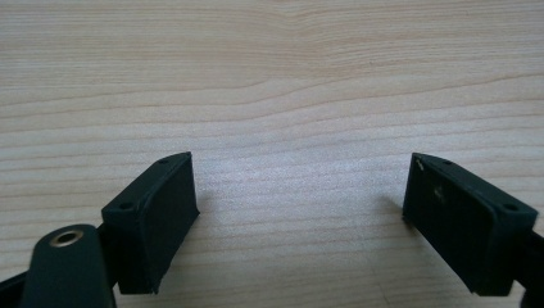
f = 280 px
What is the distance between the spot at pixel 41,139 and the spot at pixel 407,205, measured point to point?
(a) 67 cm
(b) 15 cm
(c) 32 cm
b
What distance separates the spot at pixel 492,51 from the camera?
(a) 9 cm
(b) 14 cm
b
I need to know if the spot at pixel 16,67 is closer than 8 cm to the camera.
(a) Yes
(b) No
b
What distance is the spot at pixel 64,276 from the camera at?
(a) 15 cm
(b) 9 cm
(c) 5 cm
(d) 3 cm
c
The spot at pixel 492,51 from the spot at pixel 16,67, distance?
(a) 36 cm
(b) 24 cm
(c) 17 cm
b
